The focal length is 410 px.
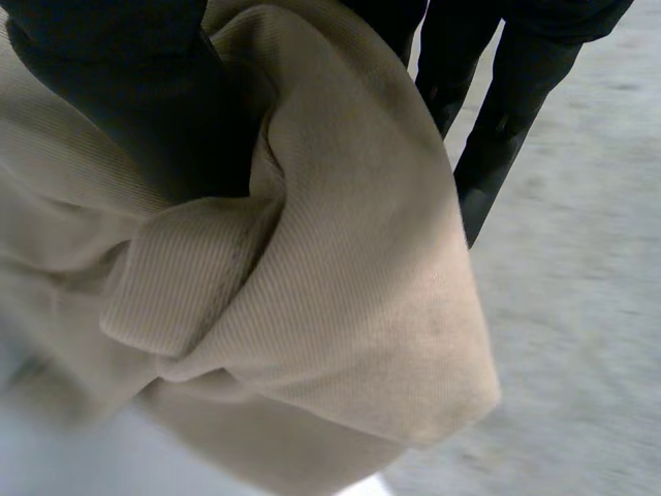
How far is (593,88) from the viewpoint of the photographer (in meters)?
0.536

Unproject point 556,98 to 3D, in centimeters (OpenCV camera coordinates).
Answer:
(31.1, -19.8, 54.6)

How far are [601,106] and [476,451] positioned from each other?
0.471 meters

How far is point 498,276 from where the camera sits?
52.8 centimetres

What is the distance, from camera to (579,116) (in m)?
0.534

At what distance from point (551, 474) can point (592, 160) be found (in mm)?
390

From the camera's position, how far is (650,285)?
0.479 metres

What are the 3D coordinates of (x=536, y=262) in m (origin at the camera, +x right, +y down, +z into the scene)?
(0.268, 0.024, 0.518)

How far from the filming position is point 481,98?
57.4 cm

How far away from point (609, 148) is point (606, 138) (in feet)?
0.043

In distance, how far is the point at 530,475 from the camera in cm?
47.9

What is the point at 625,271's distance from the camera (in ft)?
1.603

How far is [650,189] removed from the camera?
0.497 meters

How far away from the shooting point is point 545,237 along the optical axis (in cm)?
52.0

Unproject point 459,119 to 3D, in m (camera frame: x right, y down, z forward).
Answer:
(0.188, -0.178, 0.578)

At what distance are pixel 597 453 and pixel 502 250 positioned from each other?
0.256 meters

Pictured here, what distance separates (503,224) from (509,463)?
0.295 metres

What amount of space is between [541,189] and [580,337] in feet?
0.628
